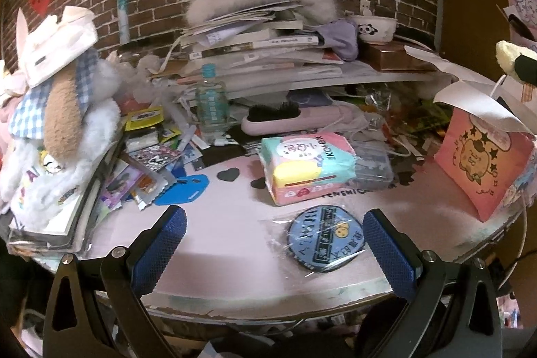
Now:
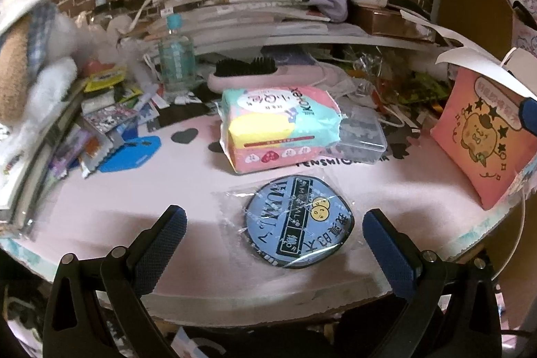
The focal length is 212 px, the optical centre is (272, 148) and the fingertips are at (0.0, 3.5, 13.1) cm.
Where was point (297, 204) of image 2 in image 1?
[326, 226]
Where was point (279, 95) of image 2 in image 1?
[308, 144]
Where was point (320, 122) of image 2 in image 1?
[340, 165]
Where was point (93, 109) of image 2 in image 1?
[138, 148]
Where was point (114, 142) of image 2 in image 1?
[168, 180]
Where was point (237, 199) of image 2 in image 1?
[280, 225]
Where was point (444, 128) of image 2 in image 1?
[445, 153]
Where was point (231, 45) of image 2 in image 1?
[259, 91]
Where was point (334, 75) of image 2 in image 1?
[349, 114]
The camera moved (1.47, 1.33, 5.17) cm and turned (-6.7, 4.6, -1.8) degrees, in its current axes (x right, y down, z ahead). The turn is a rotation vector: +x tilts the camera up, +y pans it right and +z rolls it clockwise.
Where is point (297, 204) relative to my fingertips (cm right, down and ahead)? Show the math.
Same point in image 1: (326, 226)
Lens distortion: small
With the camera's turn undone = (326, 226) rotated by (6.7, -4.6, 1.8) degrees = (305, 199)
Shift in x = 305 - 297 = 8 px, too small to triangulate
Estimated depth ~ 13.3 cm
Right of the camera ~ 1.7 cm
Down from the camera ~ 3.6 cm
From the fingertips = (right, down, depth) - fingertips = (1.7, 3.6, 13.3) - (0.0, 3.5, 13.1) = (1.7, 0.1, 0.2) cm
Would closing now pinch that exact spot? yes
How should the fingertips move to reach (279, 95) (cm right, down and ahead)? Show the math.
Same point in image 1: (308, 144)
Lens distortion: small
With the camera's turn undone = (308, 144) rotated by (6.7, -4.6, 1.8) degrees = (291, 120)
Shift in y = 120 - 95 = 25 px
Pixels from centre = 120 - 148 = -28 px
Depth = (focal length * move down - pixels from centre * move ahead) / shift = (212 * 1.33 - (-28) * 5.17) / 25 = (281.96 - (-144.76)) / 25 = 426.72 / 25 = 17.1 cm
Right of the camera = (x - centre x) * depth / focal length = (279 - 272) * 17.1 / 212 = 0.6 cm
Down from the camera = (y - centre y) * depth / focal length = (95 - 148) * 17.1 / 212 = -4.3 cm
From the fingertips = (right, down, depth) - fingertips = (0.6, -4.3, 17.1) - (0.0, 3.5, 13.1) = (0.6, -7.8, 4.0) cm
Would closing now pinch that exact spot? no
